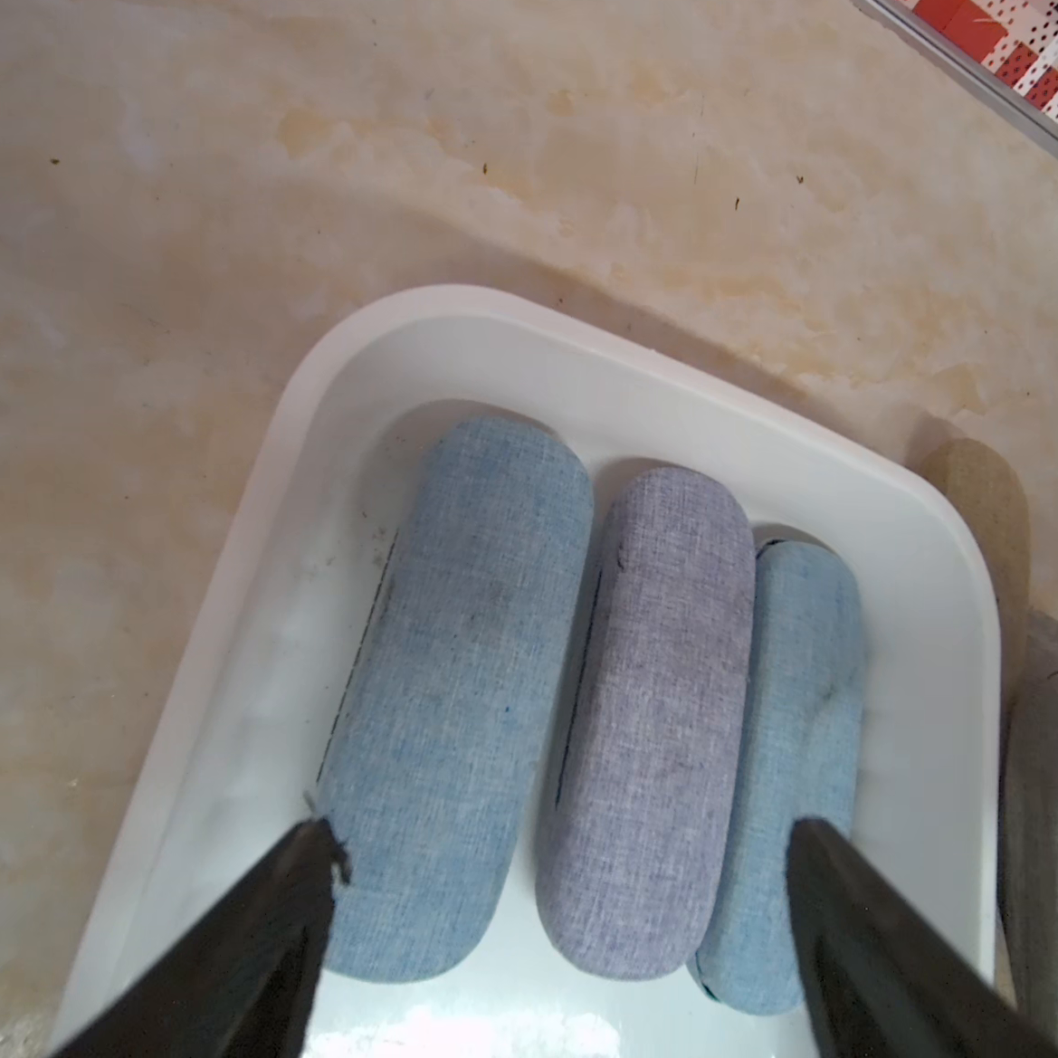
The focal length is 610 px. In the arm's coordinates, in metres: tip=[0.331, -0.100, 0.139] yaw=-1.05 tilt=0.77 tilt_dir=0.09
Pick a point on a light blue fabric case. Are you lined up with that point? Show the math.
Light blue fabric case: at (442, 728)
Going straight down, the gripper lands at: (439, 763)
Gap right in the image: about 0.001 m
Gap up in the image: about 0.009 m
Image right, in the arm's axes = (cos(yaw), sin(yaw)) = (cos(-1.05), sin(-1.05)) = (0.498, -0.867)
Image up, in the arm's axes = (-sin(yaw), cos(yaw)) = (0.867, 0.498)
Move = gap right * image right + gap up * image up = 0.001 * (0.498, -0.867) + 0.009 * (0.867, 0.498) = (0.008, 0.004) m
New position = tip + move = (0.331, -0.100) + (0.008, 0.004) = (0.339, -0.096) m
Distance to move = sqrt(0.008^2 + 0.004^2) = 0.009 m
Lined up (within 0.02 m)? 0.009 < 0.02, so yes
